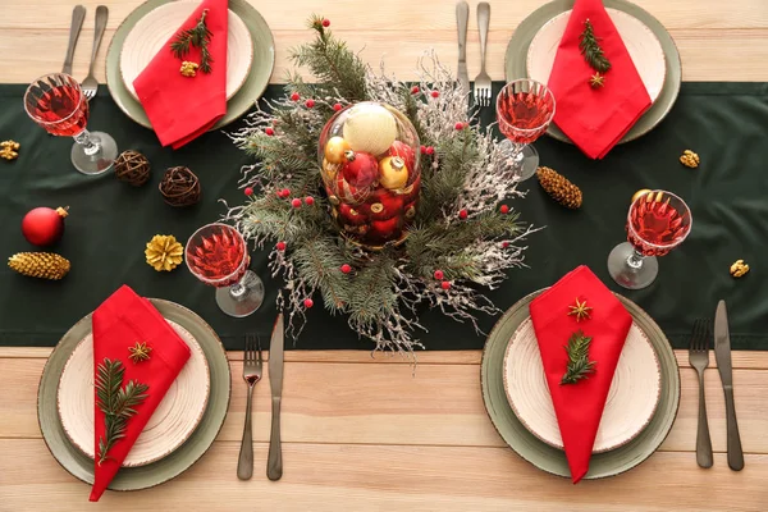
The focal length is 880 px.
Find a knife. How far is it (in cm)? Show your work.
Pixel: (727, 384)
Endpoints: (718, 302), (736, 470)
Size in the image = √((736 − 718)² + (470 − 302)²) = 169 px
Physical size ≈ 23.4 cm
Distance = focal length × physical size / size in the image = 880 × 23.4 / 169 = 121.8 cm
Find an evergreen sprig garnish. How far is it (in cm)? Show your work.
Pixel: (115, 403)
Endpoints: (105, 460), (119, 361)
Size in the image = √((119 − 105)² + (460 − 361)²) = 100 px
Physical size ≈ 13.2 cm
Distance = focal length × physical size / size in the image = 880 × 13.2 / 100 = 116.2 cm
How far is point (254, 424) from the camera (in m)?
1.208
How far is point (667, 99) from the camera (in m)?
1.327
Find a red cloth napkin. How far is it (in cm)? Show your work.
Pixel: (154, 370)
Endpoints: (95, 501), (144, 298)
Size in the image = √((144 − 95)² + (501 − 298)²) = 209 px
Physical size ≈ 28.5 cm
Distance = focal length × physical size / size in the image = 880 × 28.5 / 209 = 120.0 cm
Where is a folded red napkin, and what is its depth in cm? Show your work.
Pixel: (602, 351)
Endpoints: (576, 481), (579, 266)
Size in the image = √((579 − 576)² + (481 − 266)²) = 215 px
Physical size ≈ 29.0 cm
Distance = focal length × physical size / size in the image = 880 × 29.0 / 215 = 118.7 cm
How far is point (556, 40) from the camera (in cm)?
135.4
